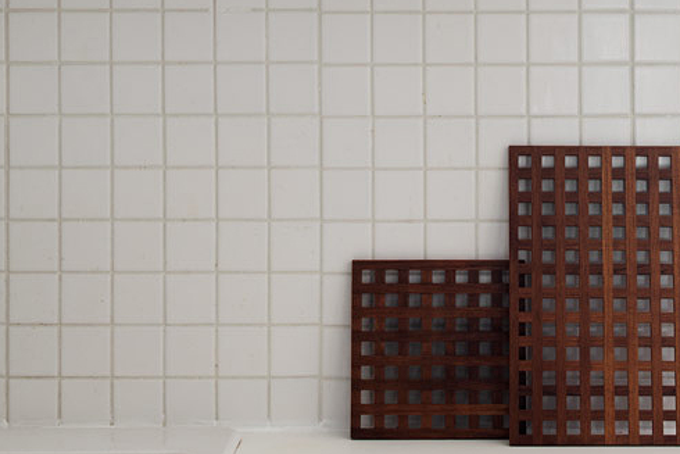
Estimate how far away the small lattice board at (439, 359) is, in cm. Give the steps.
Edge pixels: (430, 259), (430, 439)
True size ≈ 18.9 cm
Size in pixels = 439 − 259 = 180 px
Focal length ≈ 1500 px
Distance = focal length × true size / size in pixels = 1500 × 18.9 / 180 = 157.5 cm
